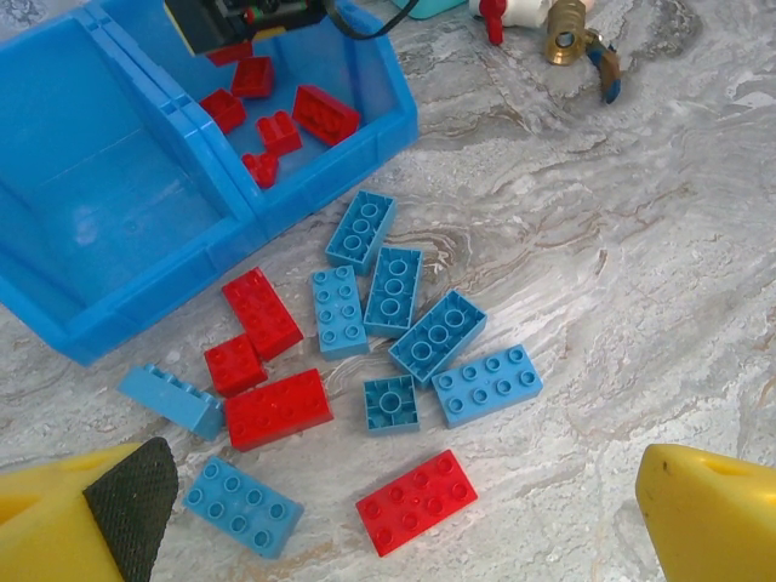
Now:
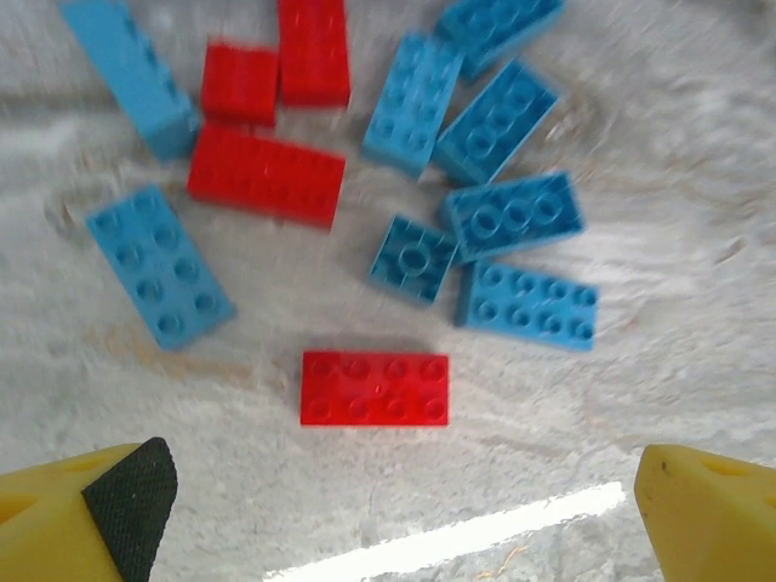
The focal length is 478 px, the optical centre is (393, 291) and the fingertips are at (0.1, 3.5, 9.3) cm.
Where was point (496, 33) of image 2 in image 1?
[363, 238]
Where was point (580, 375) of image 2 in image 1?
[555, 406]
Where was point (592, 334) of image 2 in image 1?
[537, 375]
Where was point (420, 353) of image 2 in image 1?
[429, 459]
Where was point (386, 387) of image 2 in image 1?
[420, 494]
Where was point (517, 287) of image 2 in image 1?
[466, 378]
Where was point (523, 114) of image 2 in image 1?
[406, 271]
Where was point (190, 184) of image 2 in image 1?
[233, 442]
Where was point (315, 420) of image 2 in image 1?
[388, 547]
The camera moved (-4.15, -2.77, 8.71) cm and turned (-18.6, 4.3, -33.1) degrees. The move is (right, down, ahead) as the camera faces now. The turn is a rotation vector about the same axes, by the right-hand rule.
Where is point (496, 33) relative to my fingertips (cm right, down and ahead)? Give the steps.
In image 1: (363, 238)
Lens distortion: small
Corrected for the turn = (363, 238) rotated by (18.6, -4.3, 33.1) degrees = (408, 57)
Shift in x = 408 - 496 = -88 px
Pixels from centre = 408 - 393 = 15 px
Depth = (focal length * move right - pixels from centre * move ahead) / shift = (478 * (-4.15) - 15 * 8.71) / (-88) = (-1983.7 - 130.65) / (-88) = -2114.35 / (-88) = 24.0 cm
Right of the camera = (x - centre x) * depth / focal length = (496 - 393) * 24.0 / 478 = 5.2 cm
Down from the camera = (y - centre y) * depth / focal length = (33 - 291) * 24.0 / 478 = -13.0 cm
From the fingertips = (right, down, depth) - fingertips = (5.2, -13.0, 24.0) - (0.1, 3.5, 9.3) = (5.1, -16.5, 14.7) cm
Between the fingers? no
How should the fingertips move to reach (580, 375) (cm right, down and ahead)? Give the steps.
In image 1: (555, 406)
Lens distortion: small
Corrected for the turn = (555, 406) rotated by (18.6, -4.3, 33.1) degrees = (470, 311)
Shift in x = 470 - 580 = -110 px
Pixels from centre = 470 - 393 = 77 px
Depth = (focal length * move right - pixels from centre * move ahead) / shift = (478 * (-4.15) - 77 * 8.71) / (-110) = (-1983.7 - 670.67) / (-110) = -2654.37 / (-110) = 24.1 cm
Right of the camera = (x - centre x) * depth / focal length = (580 - 393) * 24.1 / 478 = 9.4 cm
Down from the camera = (y - centre y) * depth / focal length = (375 - 291) * 24.1 / 478 = 4.2 cm
From the fingertips = (right, down, depth) - fingertips = (9.4, 4.2, 24.1) - (0.1, 3.5, 9.3) = (9.3, 0.7, 14.8) cm
Between the fingers? no
